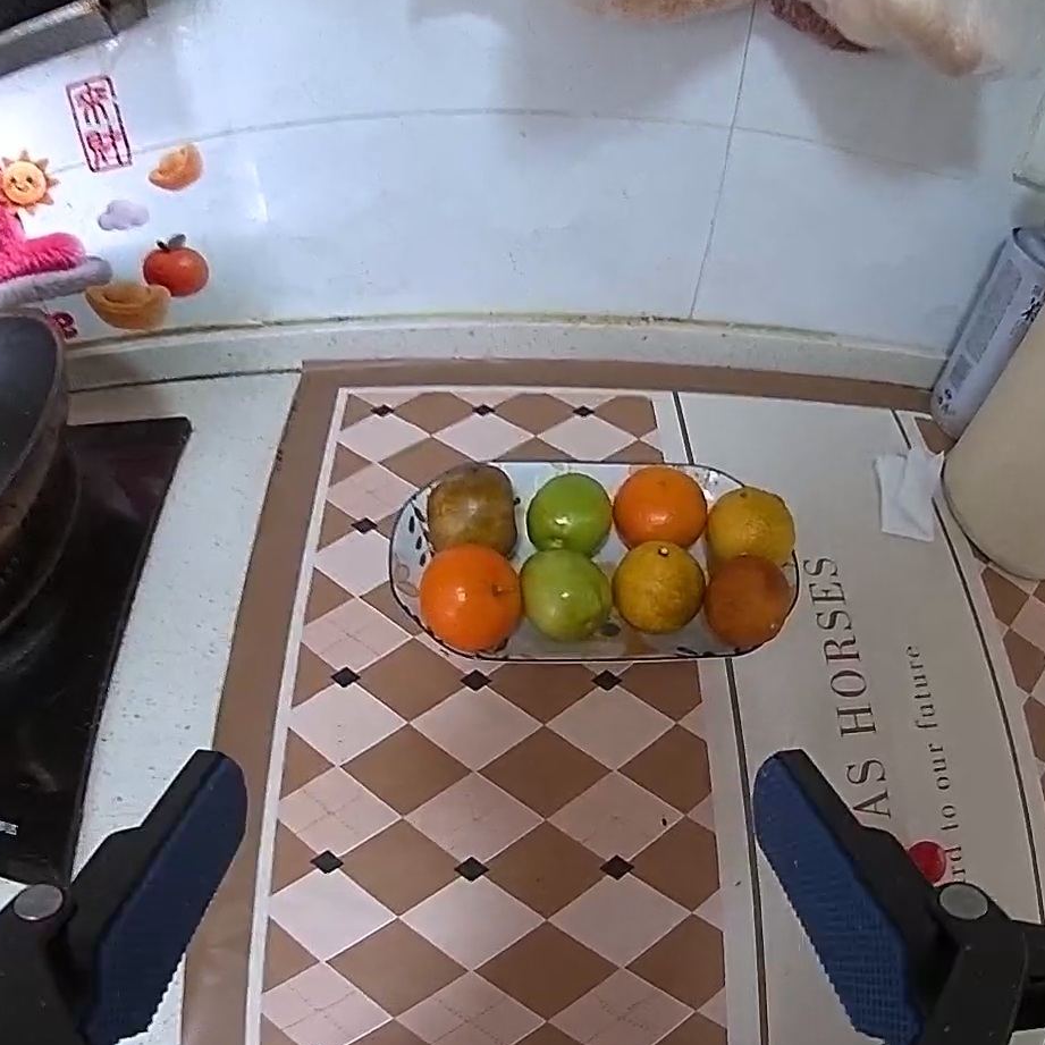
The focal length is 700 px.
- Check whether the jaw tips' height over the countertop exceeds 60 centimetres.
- nope
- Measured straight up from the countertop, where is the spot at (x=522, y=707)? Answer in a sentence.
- Its height is 0.0 centimetres.
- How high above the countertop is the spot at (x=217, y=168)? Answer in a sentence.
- Its height is 20.3 centimetres.
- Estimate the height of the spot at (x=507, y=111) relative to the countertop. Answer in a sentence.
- Its height is 23.2 centimetres.
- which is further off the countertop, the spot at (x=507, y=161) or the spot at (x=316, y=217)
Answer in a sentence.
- It's the spot at (x=507, y=161).
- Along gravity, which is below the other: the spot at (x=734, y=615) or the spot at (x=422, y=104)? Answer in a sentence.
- It's the spot at (x=734, y=615).
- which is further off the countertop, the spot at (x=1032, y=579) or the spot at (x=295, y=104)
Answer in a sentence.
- It's the spot at (x=295, y=104).
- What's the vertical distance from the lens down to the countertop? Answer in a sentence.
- It's 40.4 centimetres up.
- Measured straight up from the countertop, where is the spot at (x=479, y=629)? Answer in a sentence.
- Its height is 4.9 centimetres.
